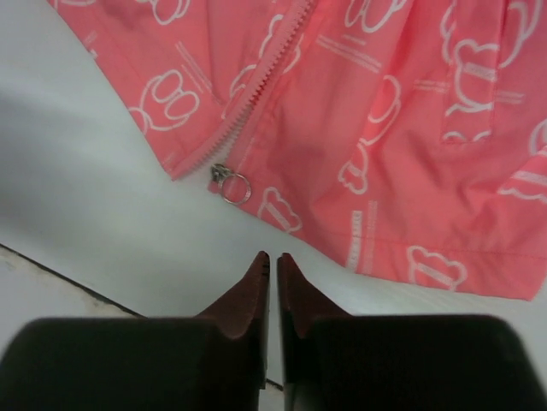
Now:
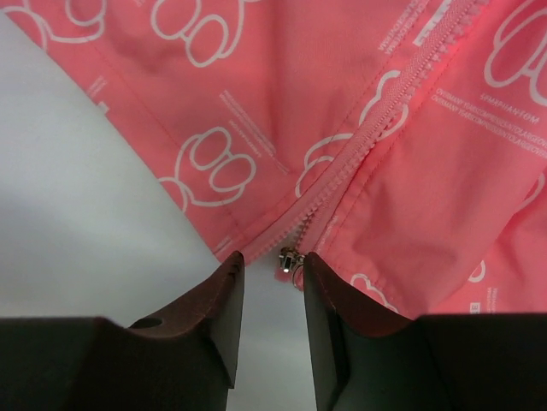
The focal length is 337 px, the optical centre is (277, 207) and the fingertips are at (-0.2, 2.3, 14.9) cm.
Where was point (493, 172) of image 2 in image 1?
[346, 87]
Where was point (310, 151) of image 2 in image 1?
[233, 83]
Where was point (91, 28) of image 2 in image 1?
out of view
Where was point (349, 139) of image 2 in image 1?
[254, 69]
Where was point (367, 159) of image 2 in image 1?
[274, 90]
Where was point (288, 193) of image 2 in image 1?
[217, 117]
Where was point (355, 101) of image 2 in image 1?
[256, 39]
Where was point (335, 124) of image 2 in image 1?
[246, 58]
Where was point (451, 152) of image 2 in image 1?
[324, 78]
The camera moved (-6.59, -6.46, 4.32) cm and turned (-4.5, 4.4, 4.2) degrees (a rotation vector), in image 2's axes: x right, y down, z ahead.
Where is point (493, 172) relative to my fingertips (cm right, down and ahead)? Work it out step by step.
In image 1: (346, 87)
Lens distortion: small
Corrected for the turn = (346, 87) rotated by (4.5, -4.4, -4.2) degrees = (311, 54)
Disparity in x = 311 - 493 = -182 px
Pixels from centre = 311 - 277 = 34 px
Depth = (focal length * move right - pixels from centre * move ahead) / disparity = (337 * (-6.59) - 34 * 4.32) / (-182) = (-2220.83 - 146.88) / (-182) = -2367.71 / (-182) = 13.0 cm
Right of the camera = (x - centre x) * depth / focal length = (493 - 277) * 13.0 / 337 = 8.3 cm
Down from the camera = (y - centre y) * depth / focal length = (172 - 207) * 13.0 / 337 = -1.4 cm
From the fingertips = (right, down, depth) - fingertips = (8.3, -1.4, 13.0) - (-0.2, 2.3, 14.9) = (8.5, -3.7, -1.9) cm
Between the fingers? no
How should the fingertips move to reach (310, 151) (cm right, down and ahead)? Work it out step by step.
In image 1: (233, 83)
Lens distortion: small
Corrected for the turn = (233, 83) rotated by (4.5, -4.4, -4.2) degrees = (194, 55)
Disparity in x = 194 - 310 = -116 px
Pixels from centre = 194 - 277 = -83 px
Depth = (focal length * move right - pixels from centre * move ahead) / disparity = (337 * (-6.59) - (-83) * 4.32) / (-116) = (-2220.83 - (-358.56)) / (-116) = -1862.27 / (-116) = 16.1 cm
Right of the camera = (x - centre x) * depth / focal length = (310 - 277) * 16.1 / 337 = 1.6 cm
Down from the camera = (y - centre y) * depth / focal length = (151 - 207) * 16.1 / 337 = -2.7 cm
From the fingertips = (right, down, depth) - fingertips = (1.6, -2.7, 16.1) - (-0.2, 2.3, 14.9) = (1.8, -5.0, 1.2) cm
Between the fingers? no
